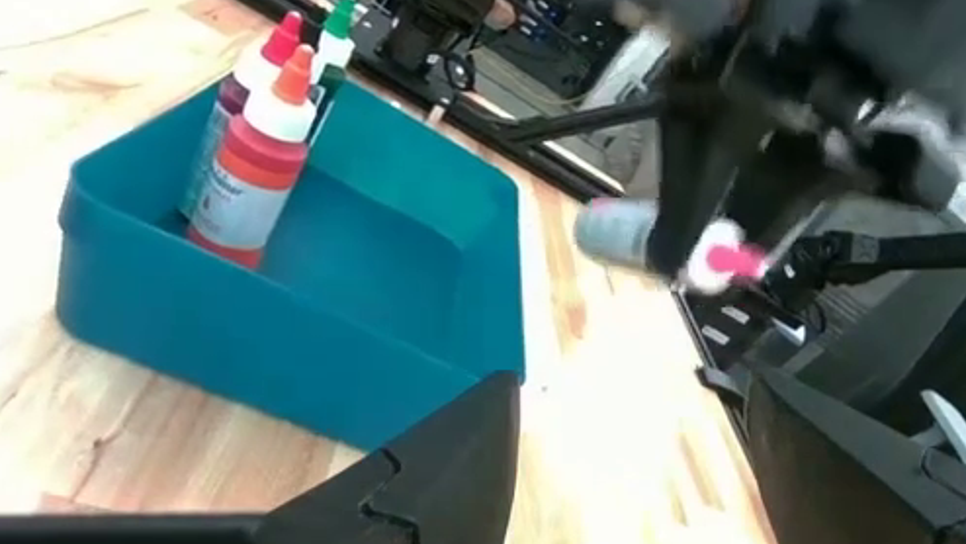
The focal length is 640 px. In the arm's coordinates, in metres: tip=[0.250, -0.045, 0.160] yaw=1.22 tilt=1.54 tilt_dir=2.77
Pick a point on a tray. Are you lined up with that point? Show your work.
Tray: at (349, 335)
Spot straight below the gripper: below the image
Error right in the image ≈ -0.055 m
Error up in the image ≈ 0.127 m
Image right, in the arm's axes = (cos(yaw), sin(yaw)) = (cos(1.22), sin(1.22)) = (0.344, 0.939)
Image up, in the arm's axes = (-sin(yaw), cos(yaw)) = (-0.939, 0.344)
Move = error right × image right + error up × image up = -0.055 × (0.344, 0.939) + 0.127 × (-0.939, 0.344) = (-0.138, -0.008) m
New position = tip + move = (0.250, -0.045) + (-0.138, -0.008) = (0.112, -0.053) m
Length of the move = √((-0.138)² + (-0.008)²) = 0.138 m
Lined up (within 0.02 m)? 0.138 ≥ 0.02, so no
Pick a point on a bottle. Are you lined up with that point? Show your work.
Bottle: at (261, 155)
Spot straight below the gripper: below the image
Error right in the image ≈ -0.132 m
Error up in the image ≈ 0.188 m
Image right, in the arm's axes = (cos(yaw), sin(yaw)) = (cos(1.22), sin(1.22)) = (0.344, 0.939)
Image up, in the arm's axes = (-sin(yaw), cos(yaw)) = (-0.939, 0.344)
Move = error right × image right + error up × image up = -0.132 × (0.344, 0.939) + 0.188 × (-0.939, 0.344) = (-0.222, -0.059) m
New position = tip + move = (0.250, -0.045) + (-0.222, -0.059) = (0.028, -0.104) m
Length of the move = √((-0.222)² + (-0.059)²) = 0.230 m
Lined up (within 0.02 m)? 0.230 ≥ 0.02, so no
